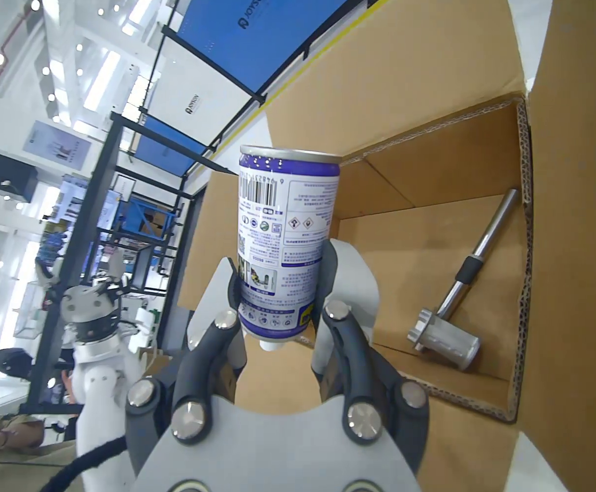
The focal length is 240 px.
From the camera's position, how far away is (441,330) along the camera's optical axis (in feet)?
0.883

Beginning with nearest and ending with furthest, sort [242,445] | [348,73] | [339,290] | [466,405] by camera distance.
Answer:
1. [242,445]
2. [339,290]
3. [466,405]
4. [348,73]

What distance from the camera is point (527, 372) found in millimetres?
143

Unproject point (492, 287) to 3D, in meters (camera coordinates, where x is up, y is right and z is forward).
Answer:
(-0.050, 0.230, 0.285)

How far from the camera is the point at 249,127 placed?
2.858 m

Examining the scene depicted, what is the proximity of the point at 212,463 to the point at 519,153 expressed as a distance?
1.065 ft

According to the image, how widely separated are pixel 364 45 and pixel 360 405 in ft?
1.038

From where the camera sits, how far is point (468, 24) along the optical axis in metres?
0.181

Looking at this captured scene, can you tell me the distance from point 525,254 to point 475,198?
93mm

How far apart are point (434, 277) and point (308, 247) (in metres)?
0.292

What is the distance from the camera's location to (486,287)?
0.290 meters

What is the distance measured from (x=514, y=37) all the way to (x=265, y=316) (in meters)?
0.268

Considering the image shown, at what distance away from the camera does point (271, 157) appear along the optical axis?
0.098 meters

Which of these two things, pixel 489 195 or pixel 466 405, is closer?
pixel 466 405

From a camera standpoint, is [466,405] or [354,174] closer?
[466,405]

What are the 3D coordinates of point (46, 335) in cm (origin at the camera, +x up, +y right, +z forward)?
(-21.6, -60.1, 51.6)

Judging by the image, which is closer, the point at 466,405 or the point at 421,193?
the point at 466,405

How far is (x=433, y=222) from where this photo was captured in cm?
36.0

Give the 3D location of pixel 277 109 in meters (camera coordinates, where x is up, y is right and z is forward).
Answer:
(0.208, -0.035, 0.367)

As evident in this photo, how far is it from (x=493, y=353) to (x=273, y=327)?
285 millimetres

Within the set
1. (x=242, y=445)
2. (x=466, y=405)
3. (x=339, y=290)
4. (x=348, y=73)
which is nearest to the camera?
(x=242, y=445)

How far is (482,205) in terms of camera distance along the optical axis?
316mm

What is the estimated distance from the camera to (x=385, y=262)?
1.314 feet
